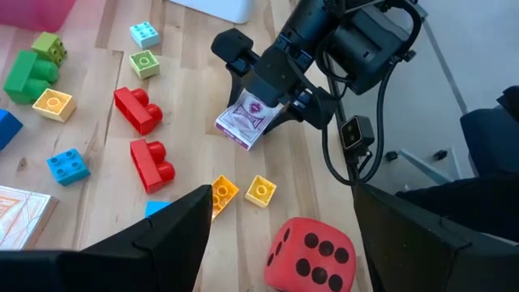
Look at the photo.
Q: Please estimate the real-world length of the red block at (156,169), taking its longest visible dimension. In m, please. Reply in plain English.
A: 0.065 m or so.
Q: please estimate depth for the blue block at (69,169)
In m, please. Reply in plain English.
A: It's 0.306 m away.
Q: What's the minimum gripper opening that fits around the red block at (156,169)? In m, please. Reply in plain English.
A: It measures about 0.038 m.
